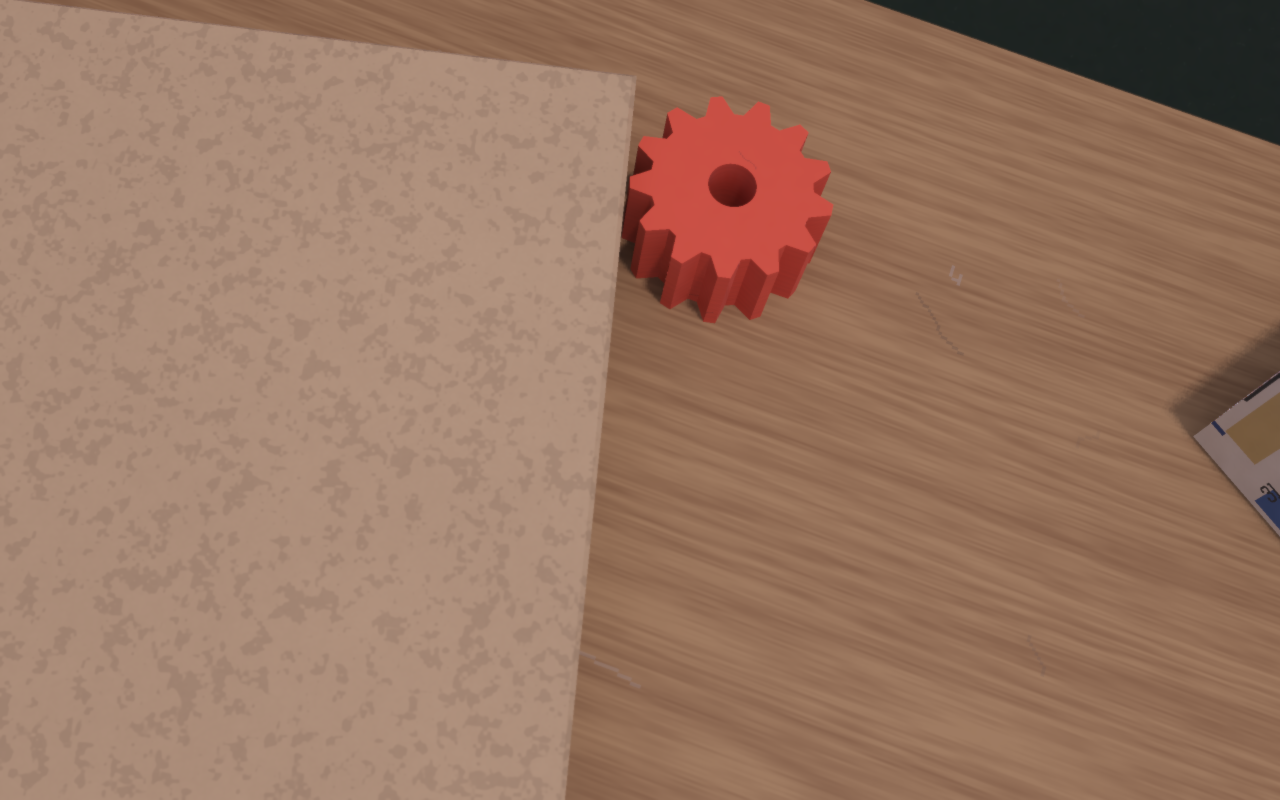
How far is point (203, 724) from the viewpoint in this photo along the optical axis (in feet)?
0.654

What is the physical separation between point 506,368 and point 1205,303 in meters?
0.132

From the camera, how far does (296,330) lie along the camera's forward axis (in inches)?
8.70

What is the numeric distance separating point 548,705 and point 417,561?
2.8 centimetres

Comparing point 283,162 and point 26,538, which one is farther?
point 283,162

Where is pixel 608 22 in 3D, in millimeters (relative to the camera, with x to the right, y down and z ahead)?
(-6, -72, 275)

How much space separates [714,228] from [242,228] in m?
0.076

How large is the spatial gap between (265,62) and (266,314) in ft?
0.149

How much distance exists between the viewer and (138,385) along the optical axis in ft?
0.708

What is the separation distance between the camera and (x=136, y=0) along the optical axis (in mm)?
267

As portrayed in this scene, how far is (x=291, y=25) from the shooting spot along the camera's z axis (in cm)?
26.8

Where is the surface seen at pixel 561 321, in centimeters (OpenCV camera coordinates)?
(-1.2, -1.2, 22.6)

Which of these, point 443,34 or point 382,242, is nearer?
point 382,242

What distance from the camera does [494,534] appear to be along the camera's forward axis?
0.697ft

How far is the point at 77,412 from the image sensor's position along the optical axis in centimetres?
21.3

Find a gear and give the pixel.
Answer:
[713,234]

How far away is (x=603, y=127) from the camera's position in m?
0.239

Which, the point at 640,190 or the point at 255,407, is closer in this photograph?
the point at 255,407
